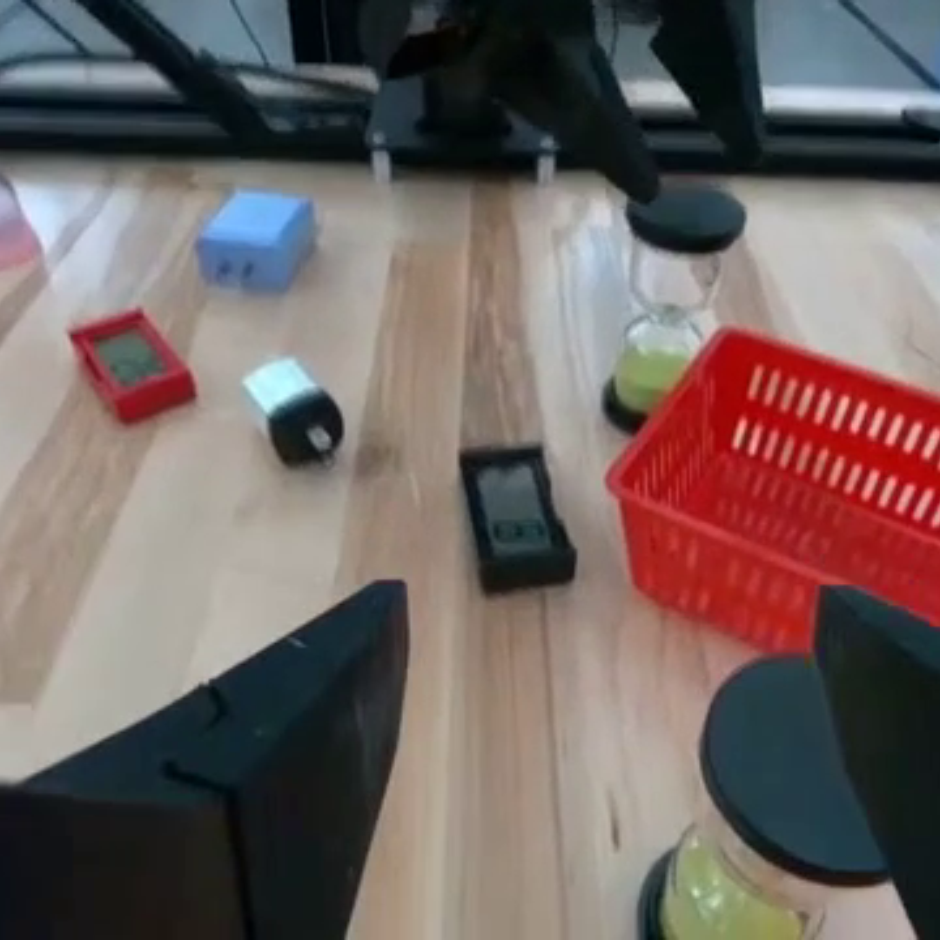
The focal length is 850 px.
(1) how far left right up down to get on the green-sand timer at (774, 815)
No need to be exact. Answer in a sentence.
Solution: For a straight-on approach to the green-sand timer at (774, 815), shift the end effector 3 cm right and 6 cm down.
